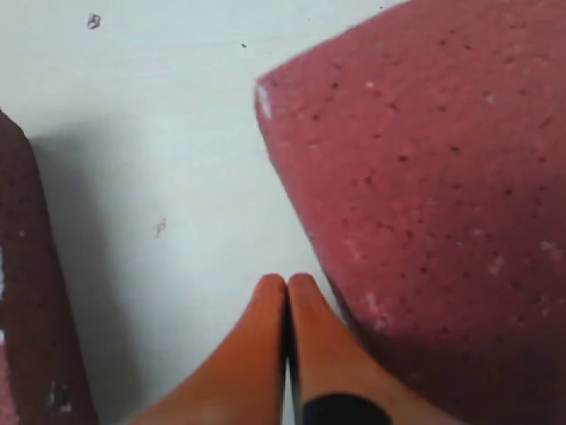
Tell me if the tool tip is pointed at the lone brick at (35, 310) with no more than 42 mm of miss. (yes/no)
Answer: no
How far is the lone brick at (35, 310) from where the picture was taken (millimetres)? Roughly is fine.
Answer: 130
